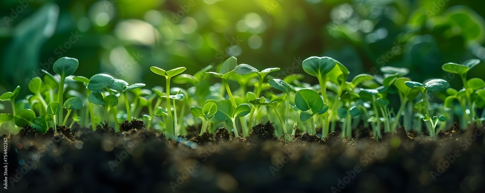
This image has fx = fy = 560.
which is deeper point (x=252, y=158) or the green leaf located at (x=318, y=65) the green leaf located at (x=318, y=65)
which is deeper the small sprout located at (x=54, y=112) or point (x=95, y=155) the small sprout located at (x=54, y=112)
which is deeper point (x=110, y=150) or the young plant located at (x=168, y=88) the young plant located at (x=168, y=88)
